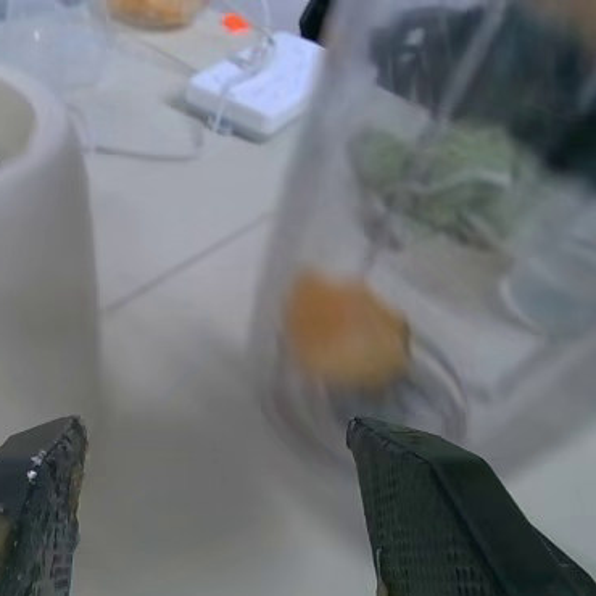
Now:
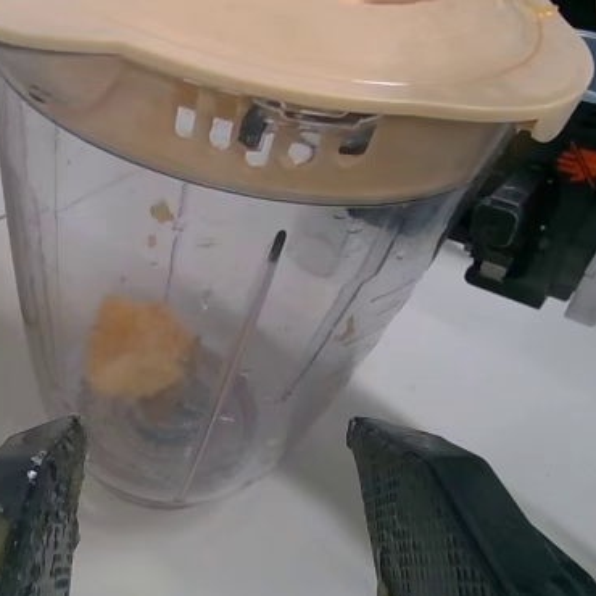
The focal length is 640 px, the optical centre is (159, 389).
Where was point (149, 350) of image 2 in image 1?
moved
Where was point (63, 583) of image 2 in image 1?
on the gripper
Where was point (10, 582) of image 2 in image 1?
on the gripper
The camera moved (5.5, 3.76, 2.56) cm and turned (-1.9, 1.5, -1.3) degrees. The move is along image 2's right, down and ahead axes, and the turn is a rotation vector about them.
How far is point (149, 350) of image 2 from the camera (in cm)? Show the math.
Match in image 1: it moved, so can't triangulate
Estimated depth ≈ 19.3 cm
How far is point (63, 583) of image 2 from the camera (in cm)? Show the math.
Match in image 1: it moves with the camera, so can't triangulate
Estimated depth ≈ 8.2 cm
